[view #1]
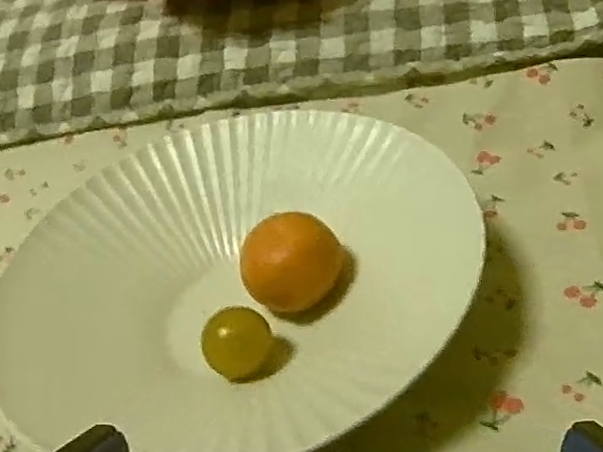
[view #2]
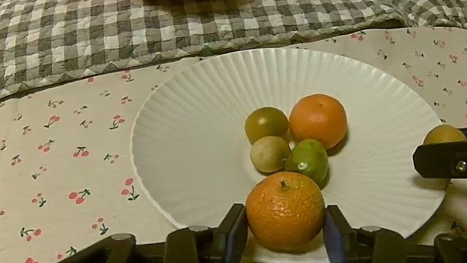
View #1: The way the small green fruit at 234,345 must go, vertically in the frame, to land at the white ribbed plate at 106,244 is up.
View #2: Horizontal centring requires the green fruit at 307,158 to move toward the left.
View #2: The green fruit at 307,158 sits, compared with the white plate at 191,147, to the right in the photo.
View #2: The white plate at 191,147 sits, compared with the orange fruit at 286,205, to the left in the photo.
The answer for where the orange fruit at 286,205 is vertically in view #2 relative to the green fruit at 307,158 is down.
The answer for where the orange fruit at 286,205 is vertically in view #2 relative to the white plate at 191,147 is down.
